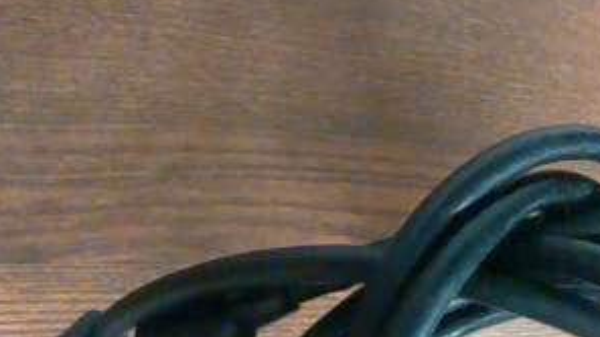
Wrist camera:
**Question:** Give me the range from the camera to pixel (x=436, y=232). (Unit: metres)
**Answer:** 0.092m

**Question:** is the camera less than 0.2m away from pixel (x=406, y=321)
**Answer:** yep

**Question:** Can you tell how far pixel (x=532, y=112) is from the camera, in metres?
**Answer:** 0.275m

